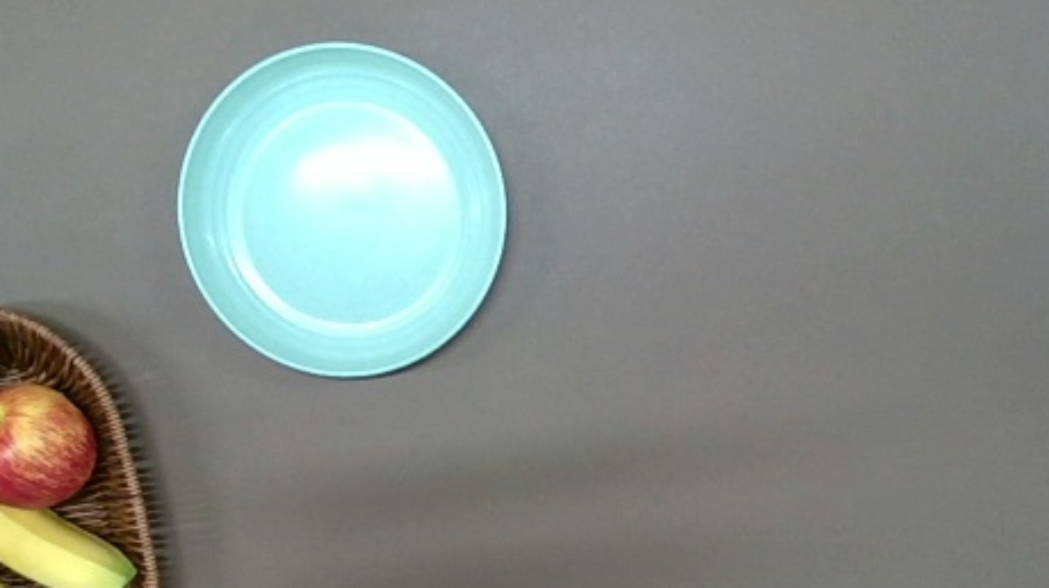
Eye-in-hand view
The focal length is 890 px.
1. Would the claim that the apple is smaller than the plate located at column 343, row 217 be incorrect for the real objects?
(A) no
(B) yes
(A) no
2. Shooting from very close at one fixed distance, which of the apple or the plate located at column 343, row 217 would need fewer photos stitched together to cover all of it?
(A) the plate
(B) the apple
(B) the apple
